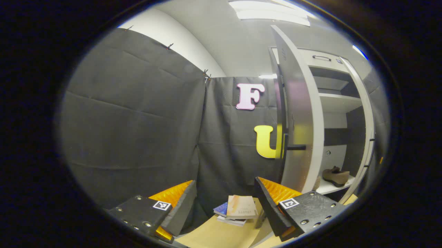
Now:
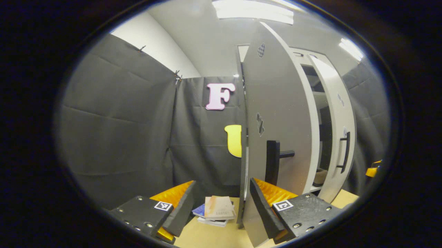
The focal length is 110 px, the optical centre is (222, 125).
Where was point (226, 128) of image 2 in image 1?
[255, 128]
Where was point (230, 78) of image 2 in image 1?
[259, 79]
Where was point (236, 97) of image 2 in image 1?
[265, 98]
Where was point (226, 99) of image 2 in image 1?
[256, 99]
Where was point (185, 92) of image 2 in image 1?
[215, 91]
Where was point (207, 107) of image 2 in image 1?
[237, 107]
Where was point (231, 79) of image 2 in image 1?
[261, 80]
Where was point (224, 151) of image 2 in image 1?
[252, 150]
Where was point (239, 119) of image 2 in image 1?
[268, 119]
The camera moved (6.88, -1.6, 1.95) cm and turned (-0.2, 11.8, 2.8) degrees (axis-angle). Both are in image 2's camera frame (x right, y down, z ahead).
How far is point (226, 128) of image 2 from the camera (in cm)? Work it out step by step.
Same point in image 1: (255, 128)
Lens distortion: small
Corrected for the turn = (255, 128) rotated by (0.2, -11.8, -2.8) degrees = (232, 126)
Parallax in x = 232 − 226 = 6 px, too small to triangulate
Depth ≈ 99.4 cm
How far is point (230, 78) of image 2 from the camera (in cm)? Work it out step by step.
Same point in image 1: (259, 79)
Lens distortion: too large to triangulate
Depth ≈ 109.1 cm
